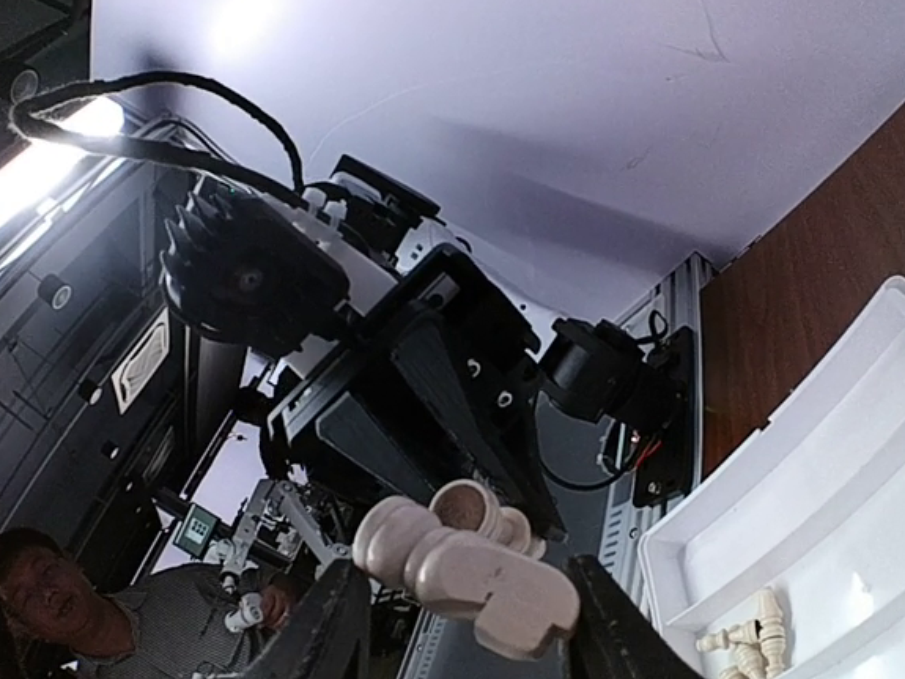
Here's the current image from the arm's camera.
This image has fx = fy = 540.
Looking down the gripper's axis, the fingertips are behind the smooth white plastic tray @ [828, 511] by 11.4 cm.
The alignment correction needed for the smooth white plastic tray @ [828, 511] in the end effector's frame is 21.9 cm right and 12.8 cm down.
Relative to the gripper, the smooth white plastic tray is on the right.
